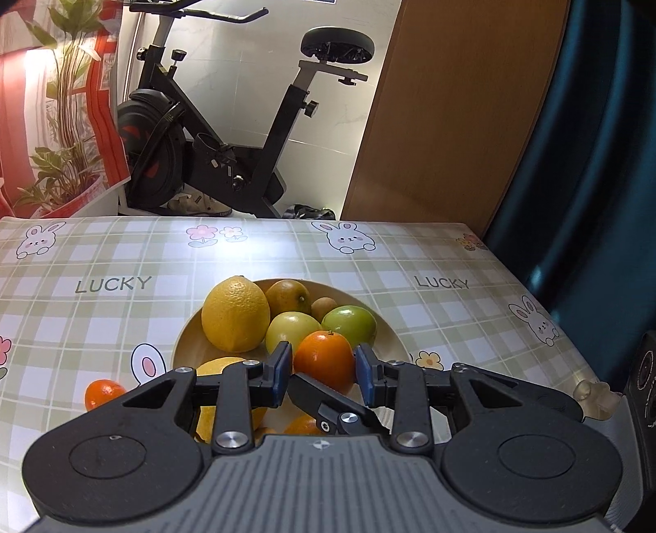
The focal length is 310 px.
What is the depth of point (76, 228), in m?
0.321
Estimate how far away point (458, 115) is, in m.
0.460
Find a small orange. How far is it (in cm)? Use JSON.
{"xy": [101, 391], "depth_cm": 15.8}
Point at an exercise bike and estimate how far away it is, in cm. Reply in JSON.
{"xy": [240, 176], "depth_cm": 96.1}
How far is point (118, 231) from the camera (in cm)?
33.5
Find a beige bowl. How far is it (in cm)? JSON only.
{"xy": [192, 350], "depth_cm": 22.3}
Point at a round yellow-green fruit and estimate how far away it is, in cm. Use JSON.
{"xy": [235, 315], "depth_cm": 21.5}
